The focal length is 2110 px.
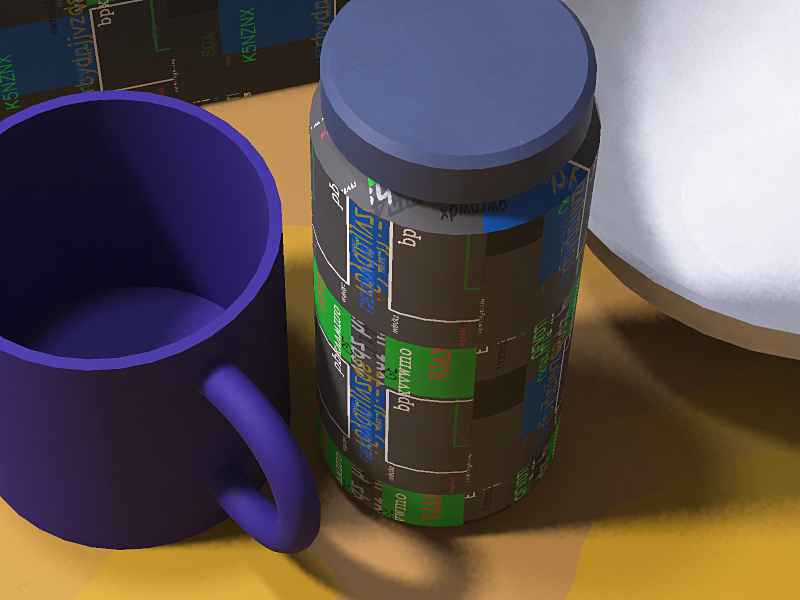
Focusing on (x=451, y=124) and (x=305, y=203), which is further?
(x=305, y=203)

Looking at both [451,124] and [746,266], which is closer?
[451,124]

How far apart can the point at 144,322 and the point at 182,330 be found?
0.035 ft

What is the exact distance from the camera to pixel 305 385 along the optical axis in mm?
564

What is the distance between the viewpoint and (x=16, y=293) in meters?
0.554

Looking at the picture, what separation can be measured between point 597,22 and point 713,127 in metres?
0.048

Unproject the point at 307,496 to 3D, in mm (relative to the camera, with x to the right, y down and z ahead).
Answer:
(-21, 45, 479)

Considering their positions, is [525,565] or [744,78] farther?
[744,78]

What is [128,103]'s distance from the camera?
517 millimetres

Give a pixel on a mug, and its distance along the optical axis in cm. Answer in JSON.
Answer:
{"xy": [133, 275], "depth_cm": 57.3}

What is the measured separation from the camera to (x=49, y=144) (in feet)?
1.715

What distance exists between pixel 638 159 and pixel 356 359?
0.151 m

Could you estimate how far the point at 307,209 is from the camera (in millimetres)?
600

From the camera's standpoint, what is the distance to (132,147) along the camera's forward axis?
1.740ft

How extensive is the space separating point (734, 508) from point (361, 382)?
11.4cm

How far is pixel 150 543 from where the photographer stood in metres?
0.532

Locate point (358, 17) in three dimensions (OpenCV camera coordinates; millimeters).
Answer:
(-9, -59, 444)

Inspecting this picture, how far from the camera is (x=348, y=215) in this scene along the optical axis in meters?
0.446
